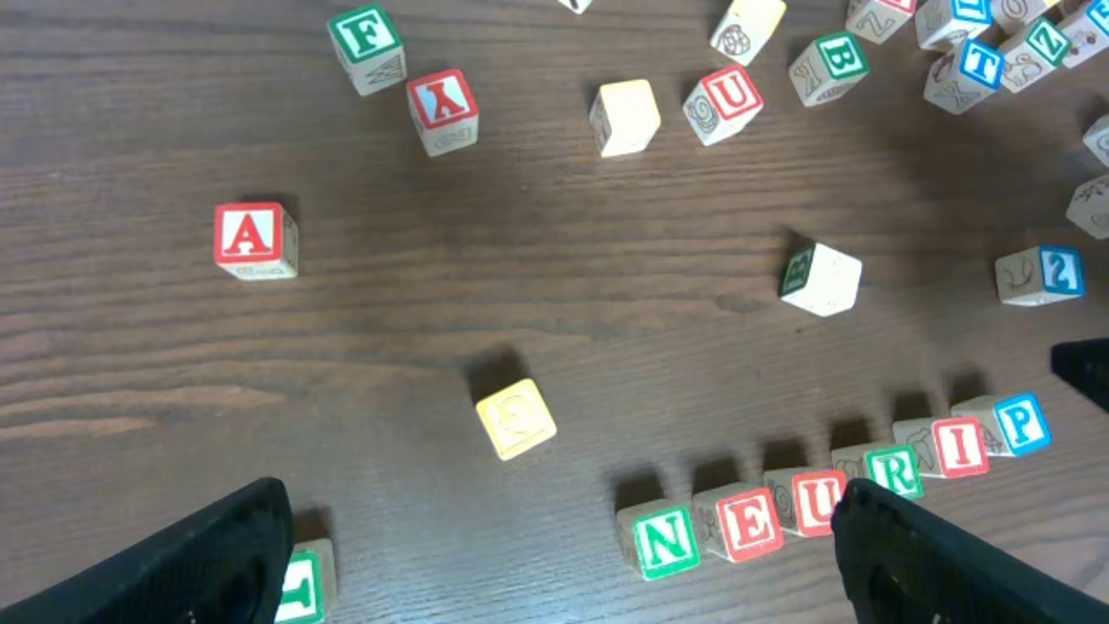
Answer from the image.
If I put my fingers on the right side of the pale cube seen at x=825, y=271, from the camera's view, are they between the pale cube seen at x=825, y=271 and the yellow-faced cube seen at x=517, y=422?
Answer:
no
After mirroring the image left-to-right, would the yellow-faced cube seen at x=517, y=422 sit to the right or left of the pale cube seen at x=825, y=271?
Answer:
right
